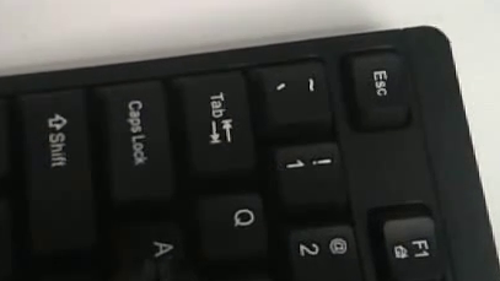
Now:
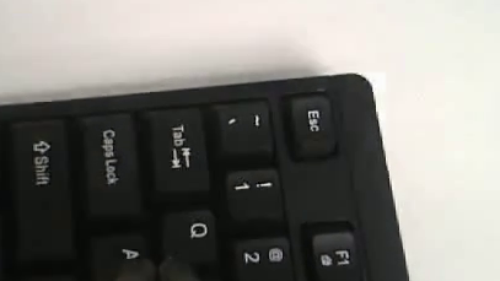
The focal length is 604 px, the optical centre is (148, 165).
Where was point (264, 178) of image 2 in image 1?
[322, 154]
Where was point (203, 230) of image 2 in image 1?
[249, 217]
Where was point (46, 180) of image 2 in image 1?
[62, 162]
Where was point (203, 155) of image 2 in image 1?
[247, 127]
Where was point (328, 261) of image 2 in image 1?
[403, 254]
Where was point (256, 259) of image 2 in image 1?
[314, 252]
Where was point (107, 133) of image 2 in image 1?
[133, 104]
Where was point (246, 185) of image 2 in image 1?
[300, 163]
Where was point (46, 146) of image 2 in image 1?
[62, 121]
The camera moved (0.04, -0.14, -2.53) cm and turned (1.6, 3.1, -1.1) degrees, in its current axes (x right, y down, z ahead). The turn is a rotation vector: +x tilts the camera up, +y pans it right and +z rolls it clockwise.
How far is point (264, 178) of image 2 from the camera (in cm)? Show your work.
Same point in image 1: (322, 154)
Lens distortion: small
Without the rotation = (322, 154) rotated by (-1.6, -3.1, 1.1) degrees = (287, 174)
Shift in x = 287 − 264 = 23 px
Pixels from centre = 287 − 148 = 139 px
Depth = (focal length × move right − pixels from centre × move ahead) ÷ shift = (604 × 0.04 − 139 × (-2.53)) ÷ 23 = (24.16 − (-351.67)) ÷ 23 = 375.83 ÷ 23 = 16.3 cm
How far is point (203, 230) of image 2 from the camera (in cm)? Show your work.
Same point in image 1: (249, 217)
Lens distortion: small
Without the rotation = (249, 217) rotated by (-1.6, -3.1, 1.1) degrees = (215, 235)
Shift in x = 215 − 203 = 12 px
Pixels from centre = 215 − 148 = 67 px
Depth = (focal length × move right − pixels from centre × move ahead) ÷ shift = (604 × 0.04 − 67 × (-2.53)) ÷ 12 = (24.16 − (-169.51)) ÷ 12 = 193.67 ÷ 12 = 16.1 cm
